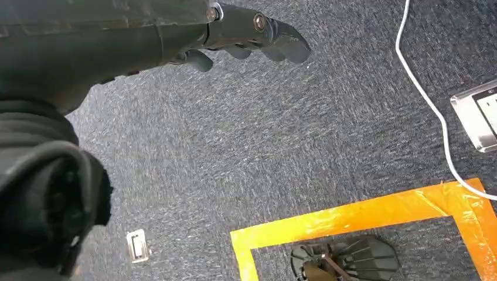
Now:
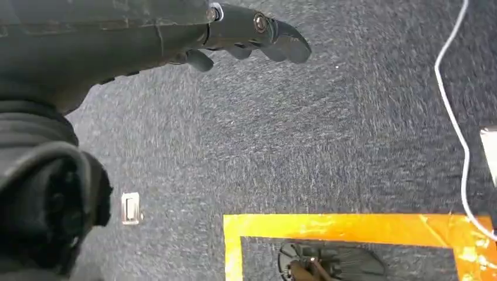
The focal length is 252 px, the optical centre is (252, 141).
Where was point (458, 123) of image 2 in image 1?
[428, 96]
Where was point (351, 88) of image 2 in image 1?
[325, 84]
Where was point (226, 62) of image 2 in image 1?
[204, 84]
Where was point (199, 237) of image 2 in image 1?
[211, 259]
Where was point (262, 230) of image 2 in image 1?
[270, 239]
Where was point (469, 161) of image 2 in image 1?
[447, 129]
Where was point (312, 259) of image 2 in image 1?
[323, 256]
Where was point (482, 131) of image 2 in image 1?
[451, 99]
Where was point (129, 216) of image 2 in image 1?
[138, 254]
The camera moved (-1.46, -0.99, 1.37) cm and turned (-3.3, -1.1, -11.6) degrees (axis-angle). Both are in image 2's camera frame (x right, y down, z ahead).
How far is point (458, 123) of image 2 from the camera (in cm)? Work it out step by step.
Same point in image 1: (428, 96)
Lens distortion: small
Without the rotation = (428, 96) rotated by (3.3, 1.1, 11.6) degrees = (444, 118)
Disparity in x = 444 − 458 = -14 px
Pixels from centre = 444 − 252 = 192 px
Depth = (focal length × move right − pixels from centre × move ahead) ÷ disparity = (252 × (-1.46) − 192 × 1.37) ÷ (-14) = (-367.92 − 263.04) ÷ (-14) = -630.96 ÷ (-14) = 45.1 cm
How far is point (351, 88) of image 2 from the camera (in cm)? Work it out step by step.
Same point in image 1: (325, 84)
Lens distortion: small
Without the rotation = (325, 84) rotated by (3.3, 1.1, 11.6) degrees = (343, 85)
Disparity in x = 343 − 351 = -8 px, too small to triangulate
Estimated depth ≈ 56.7 cm
